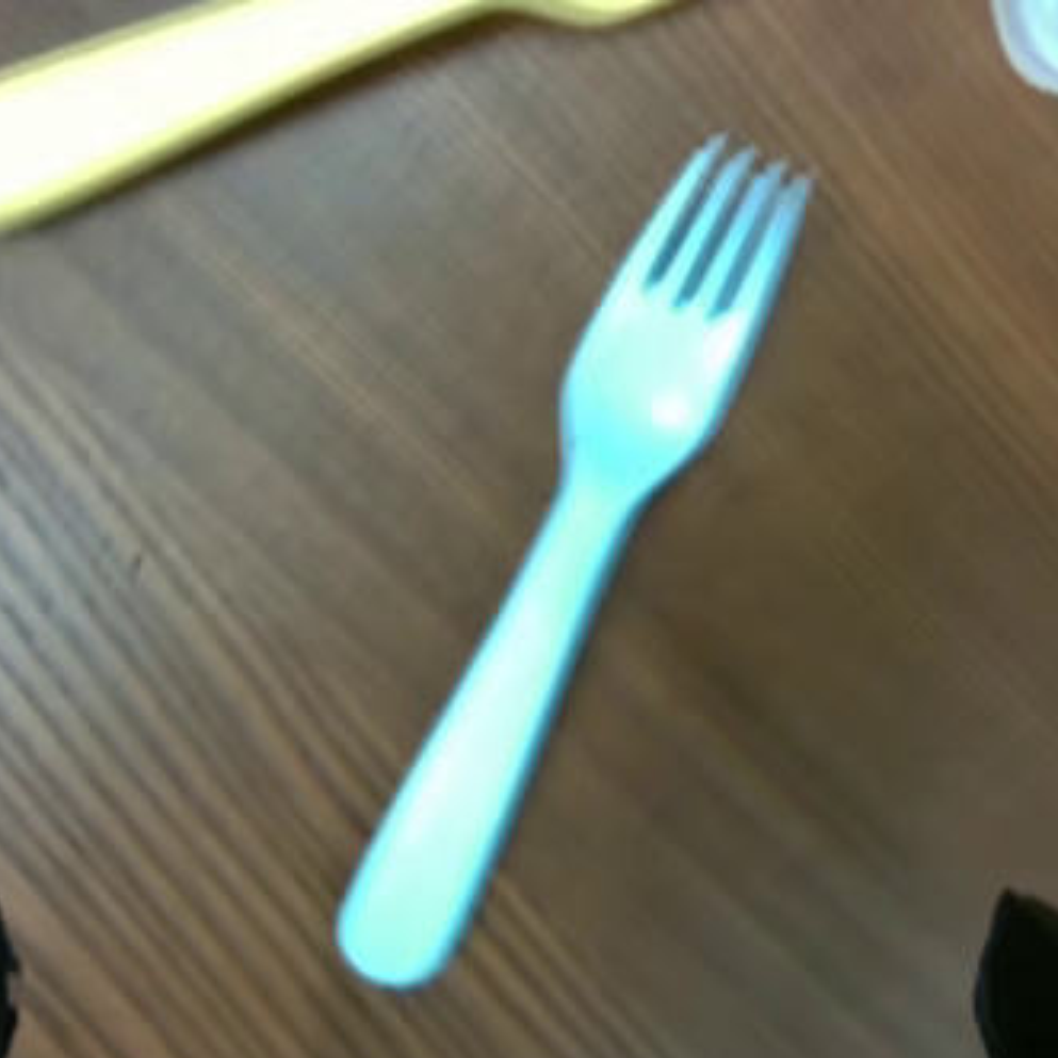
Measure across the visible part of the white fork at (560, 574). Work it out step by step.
Actual span ≈ 16.3 cm
Edge pixels: (374, 980), (753, 159)
Apparent span = √((753 − 374)² + (980 − 159)²) = 904 px
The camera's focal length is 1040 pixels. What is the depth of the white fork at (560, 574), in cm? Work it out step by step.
Depth = focal length × actual span / apparent span = 1040 × 16.3 / 904 = 18.8 cm
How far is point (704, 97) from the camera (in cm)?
17.1
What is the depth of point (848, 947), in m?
0.197
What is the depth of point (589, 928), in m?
0.198
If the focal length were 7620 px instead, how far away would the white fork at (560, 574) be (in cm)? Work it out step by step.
Depth = focal length × actual span / apparent span = 7620 × 16.3 / 904 = 137.4 cm
